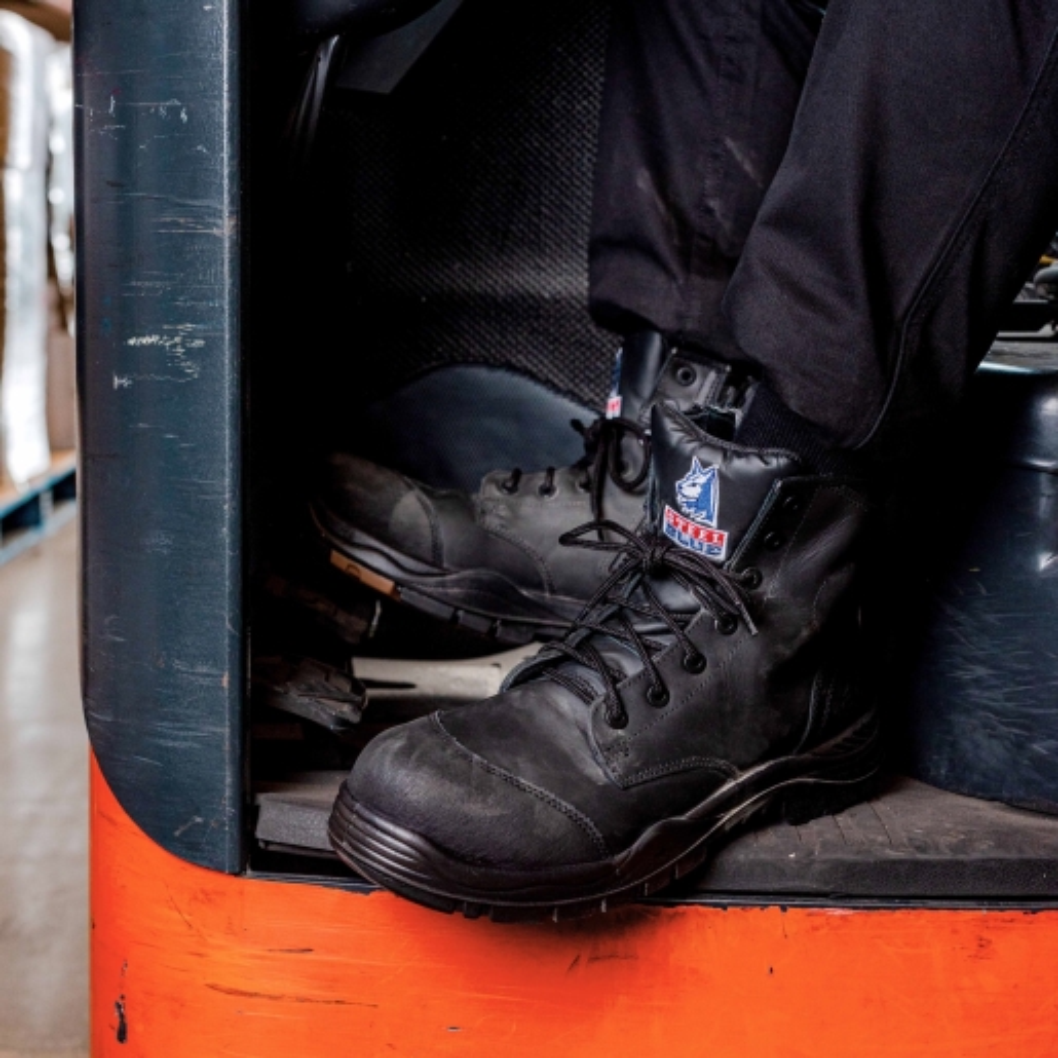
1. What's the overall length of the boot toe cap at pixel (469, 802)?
11.4 centimetres
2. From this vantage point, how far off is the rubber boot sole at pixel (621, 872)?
89.4 centimetres
